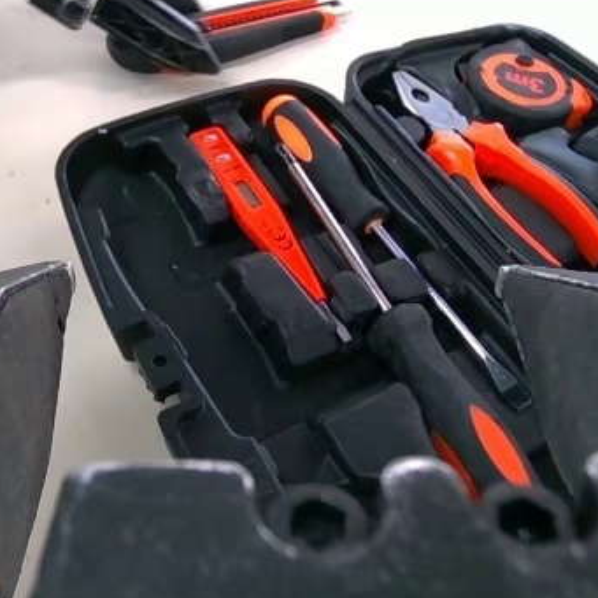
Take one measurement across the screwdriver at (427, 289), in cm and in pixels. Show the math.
True size ≈ 17.0 cm
Edges: (275, 99), (522, 407)
Size in pixels = √((522 − 275)² + (407 − 99)²) = 395 px
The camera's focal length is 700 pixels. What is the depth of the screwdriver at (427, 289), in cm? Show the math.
Distance = focal length × true size ÷ size in pixels = 700 × 17.0 ÷ 395 = 30.1 cm
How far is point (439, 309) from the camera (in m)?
0.269
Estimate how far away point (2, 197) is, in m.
0.308
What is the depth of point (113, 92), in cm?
35.9
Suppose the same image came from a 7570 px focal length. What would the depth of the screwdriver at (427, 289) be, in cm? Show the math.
Distance = focal length × true size ÷ size in pixels = 7570 × 17.0 ÷ 395 = 325.8 cm
